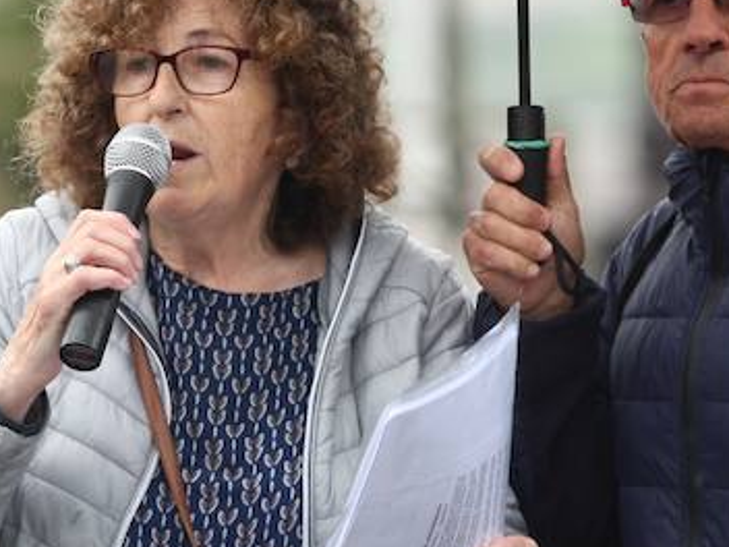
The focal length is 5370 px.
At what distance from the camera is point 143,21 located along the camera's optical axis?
6.32 metres

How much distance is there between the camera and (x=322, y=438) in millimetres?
6226

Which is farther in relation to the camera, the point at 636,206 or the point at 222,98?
the point at 636,206

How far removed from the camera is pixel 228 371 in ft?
20.9

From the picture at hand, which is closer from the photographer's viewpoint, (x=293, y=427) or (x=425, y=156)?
(x=293, y=427)

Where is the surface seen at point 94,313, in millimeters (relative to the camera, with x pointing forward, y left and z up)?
(5584, 281, -42)

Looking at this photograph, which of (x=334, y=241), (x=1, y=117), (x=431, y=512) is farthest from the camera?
(x=1, y=117)

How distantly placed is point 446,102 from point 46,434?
1924cm

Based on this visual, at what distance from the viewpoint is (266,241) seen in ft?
21.6

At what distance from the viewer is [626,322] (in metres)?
6.38

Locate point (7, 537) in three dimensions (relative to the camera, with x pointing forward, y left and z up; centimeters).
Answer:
(627, 42, -31)

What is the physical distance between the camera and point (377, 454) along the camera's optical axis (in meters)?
5.33

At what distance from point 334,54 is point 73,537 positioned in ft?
2.37

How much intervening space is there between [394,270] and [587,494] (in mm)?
380

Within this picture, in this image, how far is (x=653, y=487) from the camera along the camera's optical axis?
242 inches

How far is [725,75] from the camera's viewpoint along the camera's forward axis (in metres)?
6.10

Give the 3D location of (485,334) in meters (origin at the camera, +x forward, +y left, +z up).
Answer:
(6.19, -0.14, -0.07)

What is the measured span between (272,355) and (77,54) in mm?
467

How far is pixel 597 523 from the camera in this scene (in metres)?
6.38

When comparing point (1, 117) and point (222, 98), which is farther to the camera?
point (1, 117)

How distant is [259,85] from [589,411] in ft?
1.83

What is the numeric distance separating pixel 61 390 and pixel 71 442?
3.6 inches

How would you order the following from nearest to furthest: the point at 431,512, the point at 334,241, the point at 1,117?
the point at 431,512
the point at 334,241
the point at 1,117
